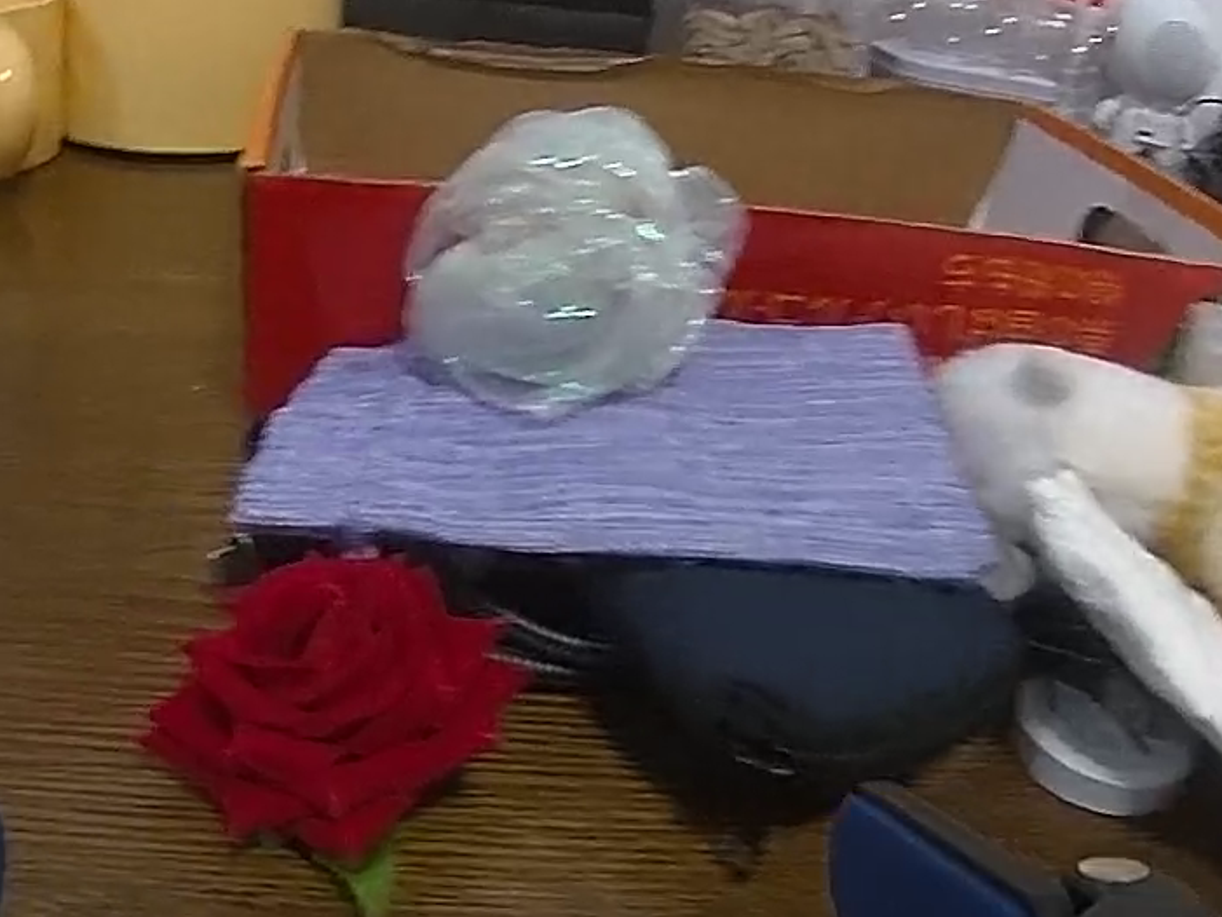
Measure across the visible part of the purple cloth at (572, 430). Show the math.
Physical span: about 14.0 cm
Edges: (279, 411), (952, 455)
Apparent span = sqrt((952 - 279)^2 + (455 - 411)^2) = 674 px
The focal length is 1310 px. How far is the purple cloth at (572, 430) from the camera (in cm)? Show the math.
Distance = focal length * physical span / apparent span = 1310 * 14.0 / 674 = 27.2 cm
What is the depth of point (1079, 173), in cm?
47.8
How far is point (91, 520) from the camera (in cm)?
30.0
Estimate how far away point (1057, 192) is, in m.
0.493
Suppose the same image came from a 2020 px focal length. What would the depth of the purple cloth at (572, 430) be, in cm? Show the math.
Distance = focal length * physical span / apparent span = 2020 * 14.0 / 674 = 42.0 cm
